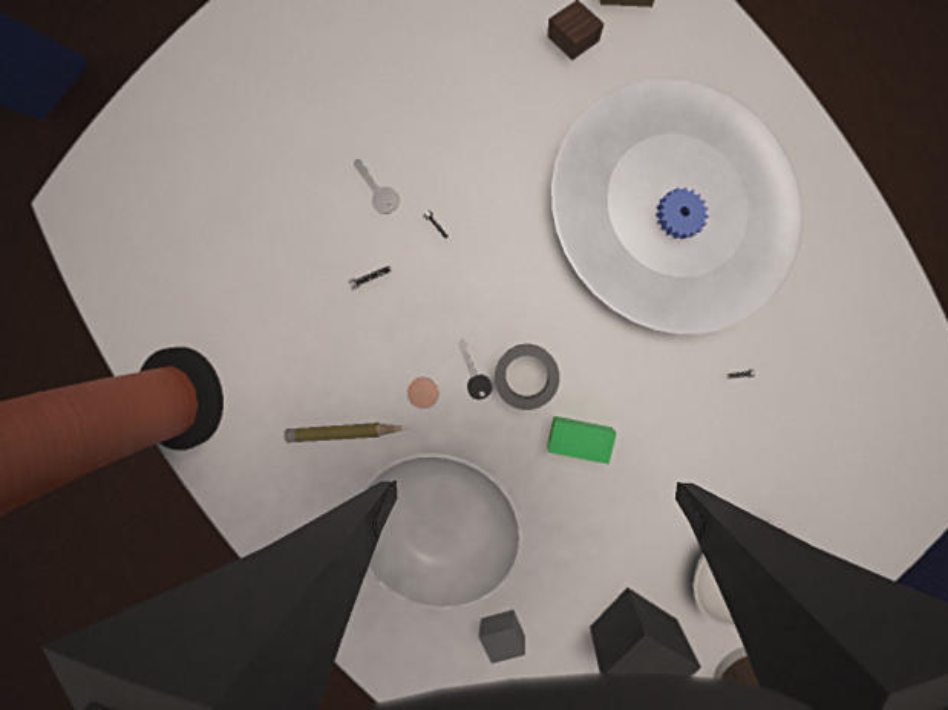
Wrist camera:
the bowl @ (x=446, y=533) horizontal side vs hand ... left
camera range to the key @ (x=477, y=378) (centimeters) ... 40.0
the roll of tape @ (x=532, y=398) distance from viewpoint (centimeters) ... 38.8
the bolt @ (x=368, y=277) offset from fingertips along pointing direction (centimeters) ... 25.9
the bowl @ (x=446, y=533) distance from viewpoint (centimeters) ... 41.3
